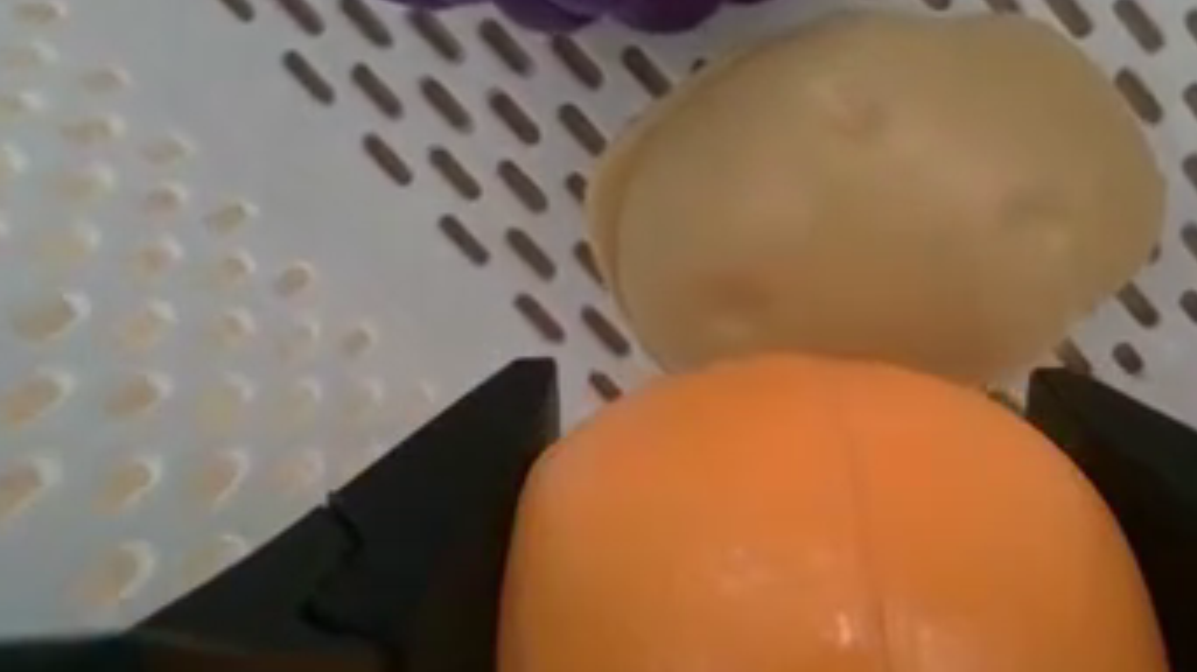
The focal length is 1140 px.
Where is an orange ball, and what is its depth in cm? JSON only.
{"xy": [834, 659], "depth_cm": 7.1}
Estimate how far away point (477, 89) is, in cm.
14.4
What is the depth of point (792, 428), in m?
0.082
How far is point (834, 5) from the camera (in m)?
0.139
